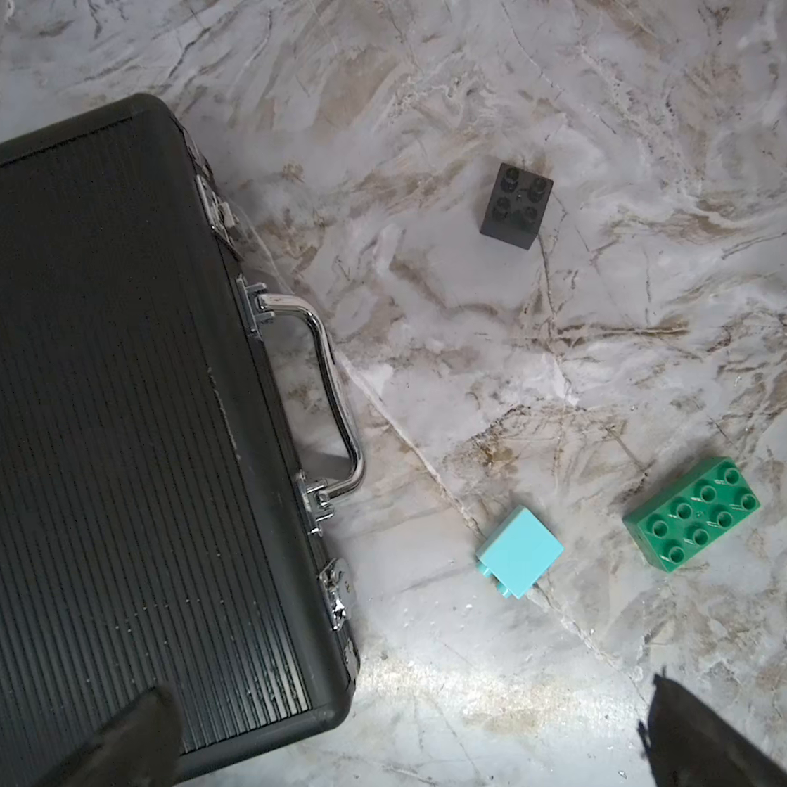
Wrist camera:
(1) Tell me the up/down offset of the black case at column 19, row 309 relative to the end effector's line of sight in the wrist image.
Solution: 1.5 in up
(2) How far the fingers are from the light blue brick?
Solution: approximately 7.2 in
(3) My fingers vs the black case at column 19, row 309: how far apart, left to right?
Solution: 7.2 in to the left
